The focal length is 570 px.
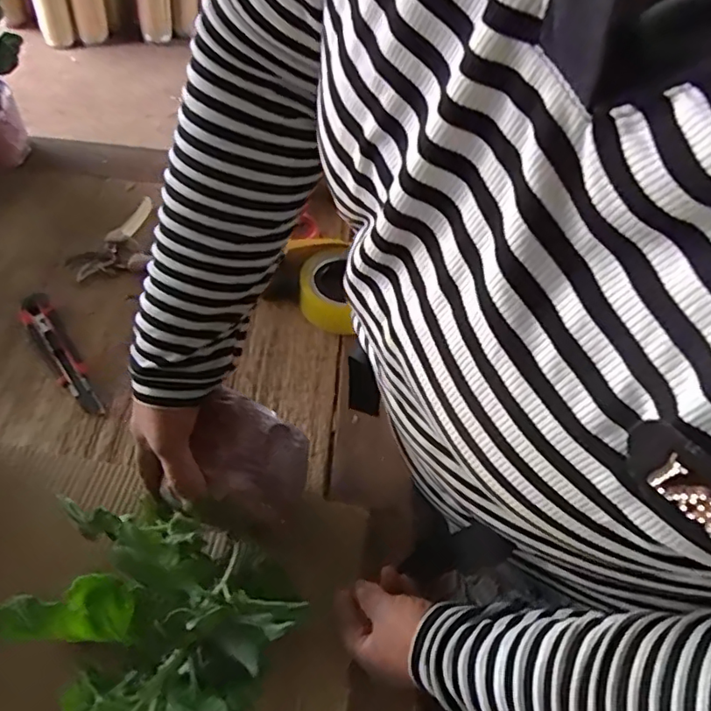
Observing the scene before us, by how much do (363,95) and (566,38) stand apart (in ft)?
0.29

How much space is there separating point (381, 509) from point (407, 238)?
403 millimetres

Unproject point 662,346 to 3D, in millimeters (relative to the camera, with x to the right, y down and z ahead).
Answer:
(79, -2, 150)

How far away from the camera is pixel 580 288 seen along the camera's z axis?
0.16 metres

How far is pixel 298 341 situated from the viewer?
69.6 centimetres

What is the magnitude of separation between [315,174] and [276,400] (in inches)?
12.79

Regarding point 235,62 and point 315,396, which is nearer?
point 235,62

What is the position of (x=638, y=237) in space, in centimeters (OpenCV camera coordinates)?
(7.3, -3.0, 15.0)

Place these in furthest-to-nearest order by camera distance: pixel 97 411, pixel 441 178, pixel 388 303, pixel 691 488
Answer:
pixel 97 411 → pixel 388 303 → pixel 441 178 → pixel 691 488

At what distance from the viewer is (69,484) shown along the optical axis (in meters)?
0.55

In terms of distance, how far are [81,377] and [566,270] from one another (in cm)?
57.0

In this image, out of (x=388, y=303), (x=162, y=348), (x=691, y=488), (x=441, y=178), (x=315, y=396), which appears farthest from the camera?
(x=315, y=396)

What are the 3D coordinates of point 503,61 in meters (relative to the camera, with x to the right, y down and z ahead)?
(0.041, -0.082, 0.161)

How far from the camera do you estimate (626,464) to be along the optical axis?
0.17 meters

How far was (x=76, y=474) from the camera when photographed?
559mm

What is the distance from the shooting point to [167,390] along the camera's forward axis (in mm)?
408

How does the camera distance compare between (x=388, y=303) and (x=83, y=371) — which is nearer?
(x=388, y=303)

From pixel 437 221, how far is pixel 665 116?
75 mm

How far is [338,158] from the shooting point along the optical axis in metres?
0.24

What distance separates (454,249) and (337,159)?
0.272 feet

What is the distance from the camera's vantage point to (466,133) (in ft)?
0.58

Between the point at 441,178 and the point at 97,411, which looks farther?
the point at 97,411

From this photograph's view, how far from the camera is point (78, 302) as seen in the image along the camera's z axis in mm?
688
